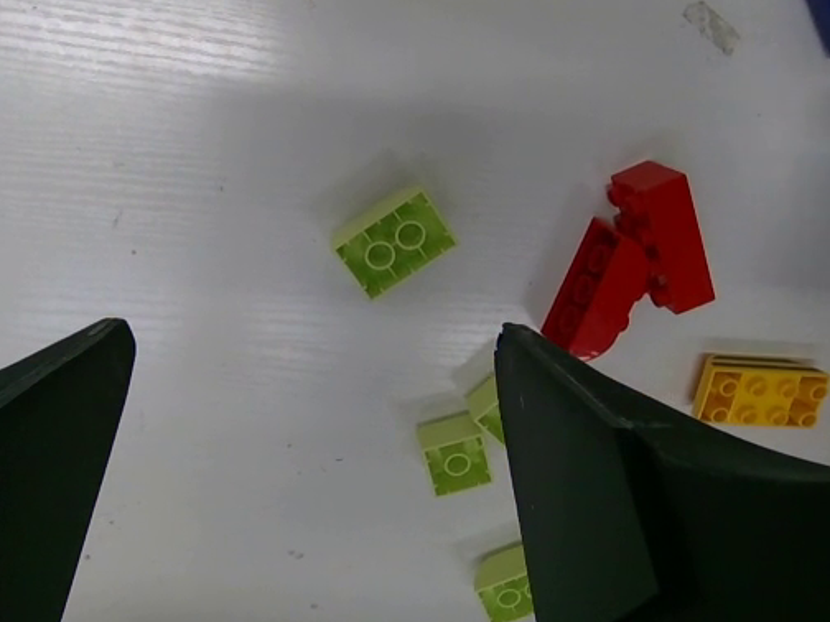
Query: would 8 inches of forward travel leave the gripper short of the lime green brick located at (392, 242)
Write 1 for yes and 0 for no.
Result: 0
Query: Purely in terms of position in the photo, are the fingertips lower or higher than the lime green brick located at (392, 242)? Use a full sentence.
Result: In the photo, the fingertips appear lower than the lime green brick located at (392, 242).
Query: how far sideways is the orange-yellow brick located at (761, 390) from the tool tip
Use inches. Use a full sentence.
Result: Laterally, the orange-yellow brick located at (761, 390) lies away from the gripper tips by 8.7 inches to the right.
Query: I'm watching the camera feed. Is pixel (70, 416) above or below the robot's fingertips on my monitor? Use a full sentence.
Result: Pixel (70, 416) appears below the robot's fingertips in the photo.
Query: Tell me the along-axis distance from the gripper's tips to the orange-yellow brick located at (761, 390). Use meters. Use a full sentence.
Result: The forward offset of the orange-yellow brick located at (761, 390) from the gripper's fingertips along the gripper's axis is 0.075 meters.
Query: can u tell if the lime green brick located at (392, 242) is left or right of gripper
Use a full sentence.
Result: Relative to the gripper, the lime green brick located at (392, 242) is on the right.
